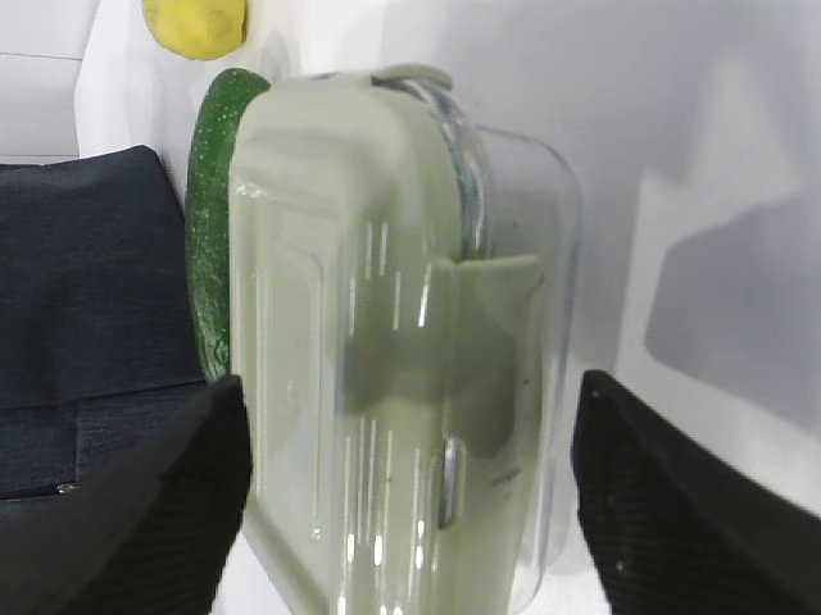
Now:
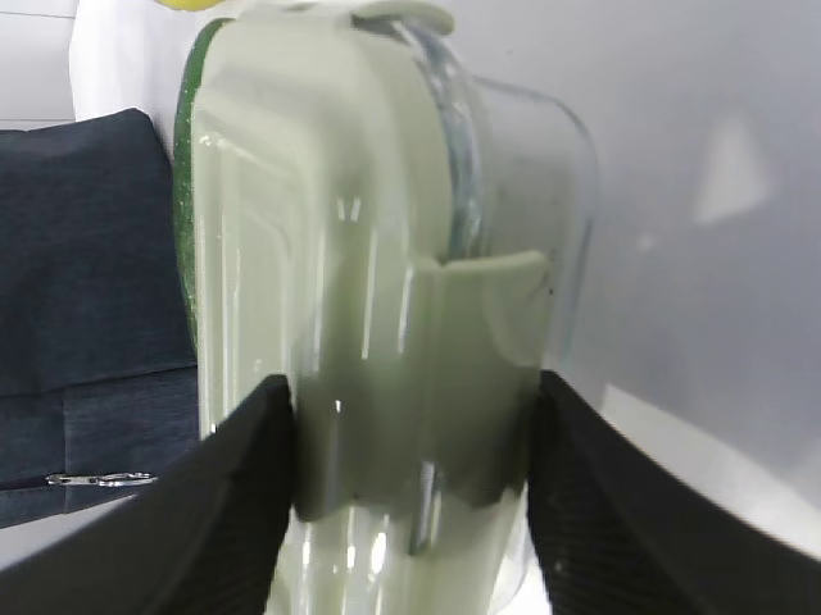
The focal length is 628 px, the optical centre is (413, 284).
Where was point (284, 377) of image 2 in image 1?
moved
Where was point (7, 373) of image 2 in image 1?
[26, 387]
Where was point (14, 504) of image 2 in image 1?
[26, 512]
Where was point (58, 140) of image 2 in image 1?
[72, 174]
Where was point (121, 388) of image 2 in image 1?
[130, 402]
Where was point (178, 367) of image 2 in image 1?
[183, 382]
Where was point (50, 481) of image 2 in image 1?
[61, 489]
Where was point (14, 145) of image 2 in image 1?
[32, 178]
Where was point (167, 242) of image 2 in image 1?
[174, 268]
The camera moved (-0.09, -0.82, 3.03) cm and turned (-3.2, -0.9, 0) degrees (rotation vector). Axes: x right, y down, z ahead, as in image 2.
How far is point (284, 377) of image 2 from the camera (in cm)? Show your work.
Same point in image 1: it moved, so can't triangulate
Depth ≈ 11.9 cm
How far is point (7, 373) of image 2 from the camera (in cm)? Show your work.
Same point in image 1: (26, 387)
Lens distortion: small
Corrected for the turn = (26, 387) rotated by (3.2, 0.9, 0) degrees = (42, 350)
Disparity in x = 42 - 7 = 35 px
Pixels from centre = 42 - 413 = -371 px
Depth = (focal length × move right - pixels from centre × move ahead) / disparity = (628 × (-0.09) - (-371) × 3.03) / 35 = (-56.52 - (-1124.13)) / 35 = 1067.61 / 35 = 30.5 cm
